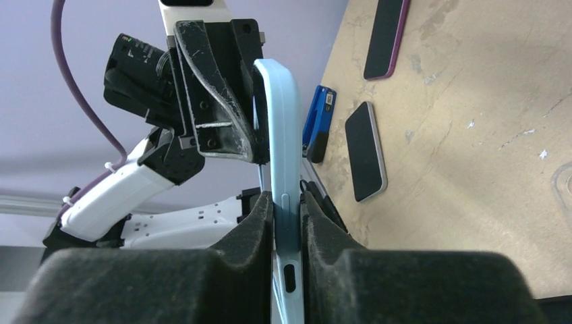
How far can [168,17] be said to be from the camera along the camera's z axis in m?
0.218

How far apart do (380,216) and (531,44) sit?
9.45 inches

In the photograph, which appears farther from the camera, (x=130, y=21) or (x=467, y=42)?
(x=130, y=21)

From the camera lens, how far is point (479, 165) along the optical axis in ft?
0.876

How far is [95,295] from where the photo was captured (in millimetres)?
32

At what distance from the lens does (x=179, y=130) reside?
0.321 metres

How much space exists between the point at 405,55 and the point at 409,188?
0.180 metres

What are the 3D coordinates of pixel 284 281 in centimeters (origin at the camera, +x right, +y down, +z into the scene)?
(-0.3, 4.9, 12.5)

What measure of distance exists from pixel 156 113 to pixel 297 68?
0.417 meters

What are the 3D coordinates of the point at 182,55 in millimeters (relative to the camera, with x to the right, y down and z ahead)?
(-81, -83, 217)

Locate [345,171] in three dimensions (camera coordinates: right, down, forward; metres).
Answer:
(0.091, 0.008, 0.495)

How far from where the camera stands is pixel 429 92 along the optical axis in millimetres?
339

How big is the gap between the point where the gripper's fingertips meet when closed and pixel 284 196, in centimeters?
3.1

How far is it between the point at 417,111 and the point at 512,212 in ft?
0.524

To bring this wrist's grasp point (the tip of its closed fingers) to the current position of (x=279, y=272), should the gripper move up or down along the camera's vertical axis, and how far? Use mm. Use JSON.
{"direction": "down", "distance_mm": 30}

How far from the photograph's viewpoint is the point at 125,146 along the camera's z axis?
66.5cm

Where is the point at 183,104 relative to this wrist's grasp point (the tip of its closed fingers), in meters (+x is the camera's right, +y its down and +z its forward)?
(-0.087, -0.066, 0.088)

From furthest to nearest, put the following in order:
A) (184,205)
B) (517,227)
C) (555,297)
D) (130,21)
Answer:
(184,205) > (130,21) > (517,227) > (555,297)

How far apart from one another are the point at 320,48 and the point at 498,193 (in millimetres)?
498

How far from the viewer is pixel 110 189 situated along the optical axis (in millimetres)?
372

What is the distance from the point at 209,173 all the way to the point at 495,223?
25.32 inches

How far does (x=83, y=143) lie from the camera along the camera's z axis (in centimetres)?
64.2

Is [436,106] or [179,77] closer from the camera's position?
[179,77]

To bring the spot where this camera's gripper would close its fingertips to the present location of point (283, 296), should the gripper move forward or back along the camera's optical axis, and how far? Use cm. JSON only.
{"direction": "back", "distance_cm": 2.2}

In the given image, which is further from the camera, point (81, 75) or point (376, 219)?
point (81, 75)

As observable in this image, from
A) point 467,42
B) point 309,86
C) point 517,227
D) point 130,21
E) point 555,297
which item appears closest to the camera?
point 555,297

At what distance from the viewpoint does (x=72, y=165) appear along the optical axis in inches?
26.18
